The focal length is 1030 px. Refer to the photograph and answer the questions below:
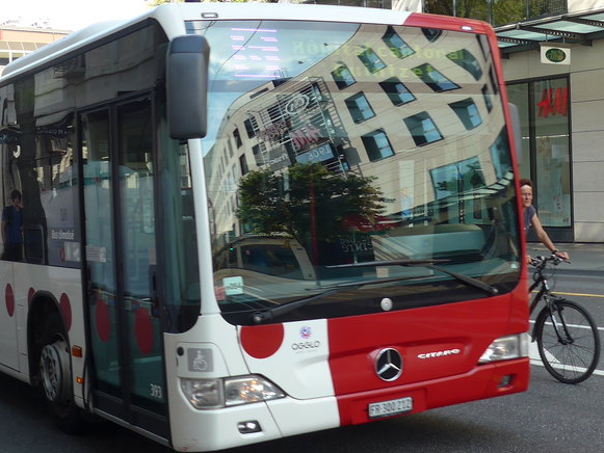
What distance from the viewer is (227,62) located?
549 cm

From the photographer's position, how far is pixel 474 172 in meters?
6.16

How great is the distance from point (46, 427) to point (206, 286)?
10.3ft

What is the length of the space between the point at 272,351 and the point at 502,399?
2.83 metres

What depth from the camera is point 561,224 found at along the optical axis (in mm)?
27341

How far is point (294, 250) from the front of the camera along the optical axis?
5559mm

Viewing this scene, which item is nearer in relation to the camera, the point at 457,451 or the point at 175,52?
the point at 175,52

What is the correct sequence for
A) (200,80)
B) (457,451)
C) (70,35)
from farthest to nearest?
(70,35), (457,451), (200,80)

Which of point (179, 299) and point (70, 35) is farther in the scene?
point (70, 35)

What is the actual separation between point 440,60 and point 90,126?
2204 mm

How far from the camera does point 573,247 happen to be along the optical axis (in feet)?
83.7

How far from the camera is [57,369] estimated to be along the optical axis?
7.33m

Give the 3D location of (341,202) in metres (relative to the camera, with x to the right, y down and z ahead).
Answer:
(0.22, -0.14, 5.68)

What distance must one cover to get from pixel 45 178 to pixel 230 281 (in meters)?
2.52

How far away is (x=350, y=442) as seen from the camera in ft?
22.1

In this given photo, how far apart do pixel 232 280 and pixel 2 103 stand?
12.3 ft

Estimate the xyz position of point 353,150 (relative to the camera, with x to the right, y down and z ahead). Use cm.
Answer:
(29, -43, 574)

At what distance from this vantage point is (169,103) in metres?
5.10

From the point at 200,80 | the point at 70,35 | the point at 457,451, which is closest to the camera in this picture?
the point at 200,80

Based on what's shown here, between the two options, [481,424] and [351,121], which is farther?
[481,424]

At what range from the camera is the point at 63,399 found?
727cm

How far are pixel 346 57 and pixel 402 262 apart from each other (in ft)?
3.97

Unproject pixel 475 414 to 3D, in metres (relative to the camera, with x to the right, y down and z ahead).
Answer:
(1.24, 1.34, 7.33)
